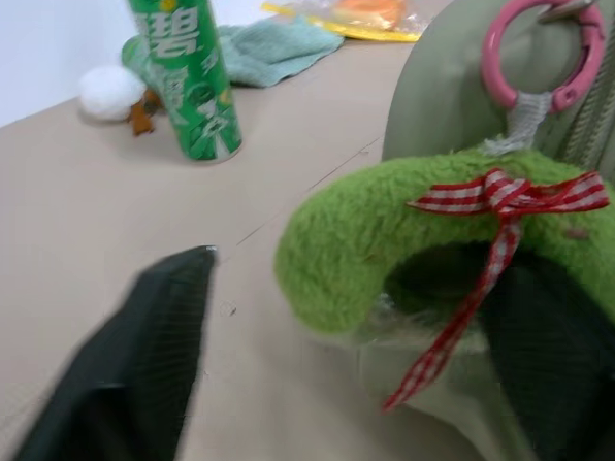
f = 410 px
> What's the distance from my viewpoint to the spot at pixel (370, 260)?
8.9 centimeters
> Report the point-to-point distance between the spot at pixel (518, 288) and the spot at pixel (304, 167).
26.3 centimeters
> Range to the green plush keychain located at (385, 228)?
8.5 centimeters
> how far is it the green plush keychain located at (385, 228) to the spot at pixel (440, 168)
1.7 centimeters
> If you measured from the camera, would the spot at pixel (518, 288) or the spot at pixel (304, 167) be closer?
the spot at pixel (518, 288)
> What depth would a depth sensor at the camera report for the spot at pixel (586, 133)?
9.2 centimeters
